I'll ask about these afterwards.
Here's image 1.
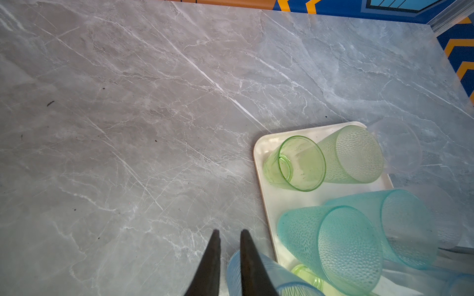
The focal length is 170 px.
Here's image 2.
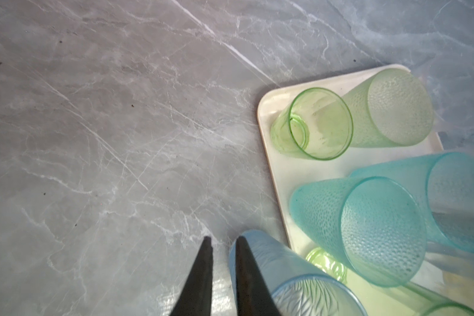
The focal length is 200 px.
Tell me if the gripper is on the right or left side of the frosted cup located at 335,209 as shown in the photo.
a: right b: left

b

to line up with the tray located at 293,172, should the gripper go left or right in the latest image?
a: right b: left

a

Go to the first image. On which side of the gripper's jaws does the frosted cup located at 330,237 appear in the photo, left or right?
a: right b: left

a

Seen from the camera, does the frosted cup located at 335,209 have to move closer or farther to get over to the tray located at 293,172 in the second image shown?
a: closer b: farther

b

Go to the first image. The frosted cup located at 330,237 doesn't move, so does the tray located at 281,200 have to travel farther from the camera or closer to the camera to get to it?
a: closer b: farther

a

